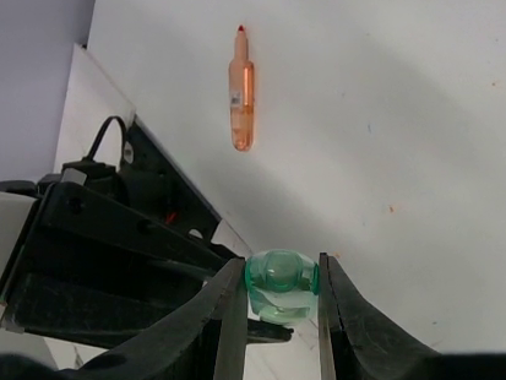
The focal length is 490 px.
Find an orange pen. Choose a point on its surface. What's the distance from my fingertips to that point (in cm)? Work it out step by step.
Where the fingertips would meet: pixel (284, 266), depth ≈ 14.9 cm
Orange pen: pixel (240, 90), depth ≈ 45.6 cm
Ahead = object depth − fingertip depth = 45.6 − 14.9 = 30.7 cm
Right of the fingertips ≈ -5.2 cm
Down from the fingertips ≈ -12.6 cm
Distance = √(ahead² + right² + down²) = √(30.7² + (-5.2)² + (-12.6)²) = 33.6 cm
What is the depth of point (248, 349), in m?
0.528
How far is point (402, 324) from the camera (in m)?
0.386
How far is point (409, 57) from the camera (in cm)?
34.8
